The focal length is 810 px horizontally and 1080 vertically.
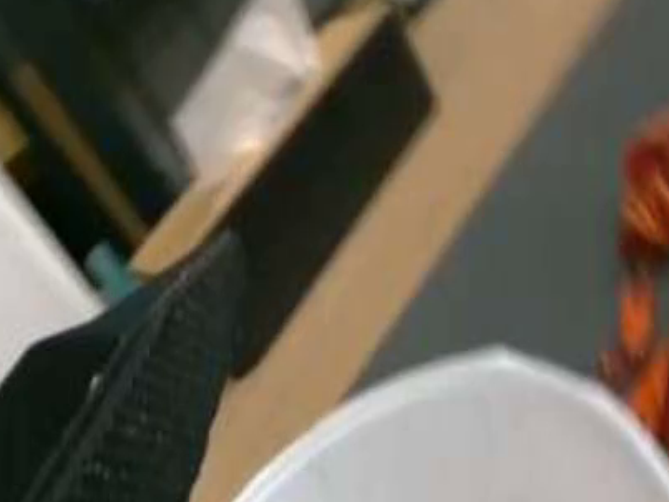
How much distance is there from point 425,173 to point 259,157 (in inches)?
4.88

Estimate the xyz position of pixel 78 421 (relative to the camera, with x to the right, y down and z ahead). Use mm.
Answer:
(-23, 12, 85)

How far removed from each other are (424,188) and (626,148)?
0.511 ft

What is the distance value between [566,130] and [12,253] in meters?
0.431

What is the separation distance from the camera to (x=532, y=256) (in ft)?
1.394

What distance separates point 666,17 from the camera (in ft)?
1.499

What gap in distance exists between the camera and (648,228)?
36.7 cm

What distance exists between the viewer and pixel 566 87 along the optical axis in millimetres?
481

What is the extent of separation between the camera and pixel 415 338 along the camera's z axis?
450mm

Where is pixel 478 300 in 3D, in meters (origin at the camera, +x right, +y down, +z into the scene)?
(0.077, 0.020, 0.431)

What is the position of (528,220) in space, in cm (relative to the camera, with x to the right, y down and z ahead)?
(10.7, -1.2, 43.9)

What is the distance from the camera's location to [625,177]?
0.404m

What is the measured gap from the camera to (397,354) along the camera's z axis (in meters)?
0.453

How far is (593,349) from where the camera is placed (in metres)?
0.366

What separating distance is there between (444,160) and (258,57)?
16.1 centimetres

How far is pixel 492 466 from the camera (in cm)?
28.8
